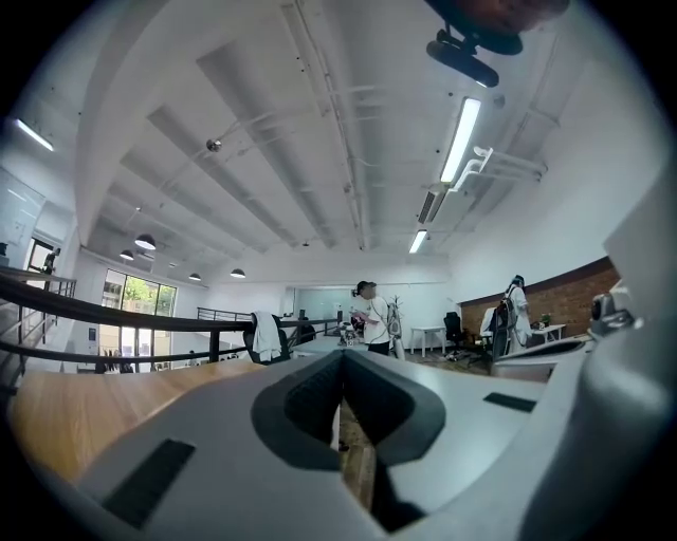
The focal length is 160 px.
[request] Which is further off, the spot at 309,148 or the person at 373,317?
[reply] spot at 309,148
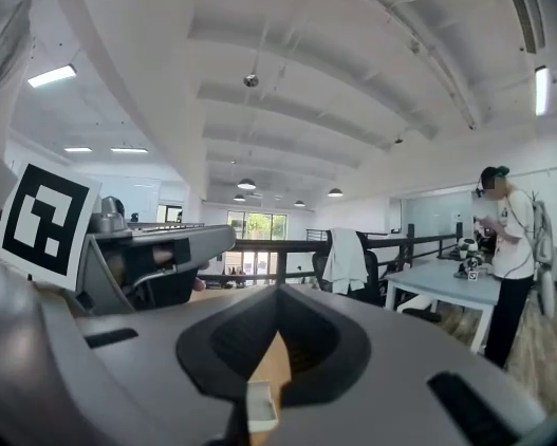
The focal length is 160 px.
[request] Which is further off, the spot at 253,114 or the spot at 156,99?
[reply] spot at 253,114
